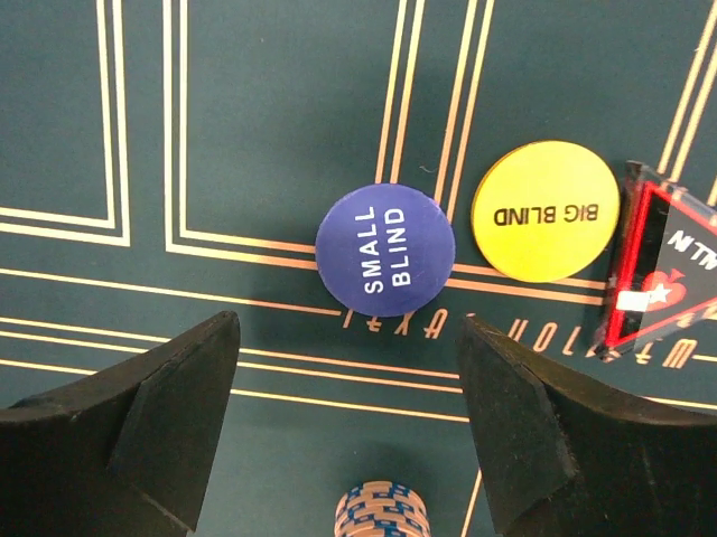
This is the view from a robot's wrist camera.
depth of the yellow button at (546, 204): 14.5 cm
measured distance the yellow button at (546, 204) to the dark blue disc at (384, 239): 5.4 cm
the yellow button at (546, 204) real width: 4.8 cm
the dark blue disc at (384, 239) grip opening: 4.7 cm
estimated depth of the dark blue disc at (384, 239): 14.9 cm
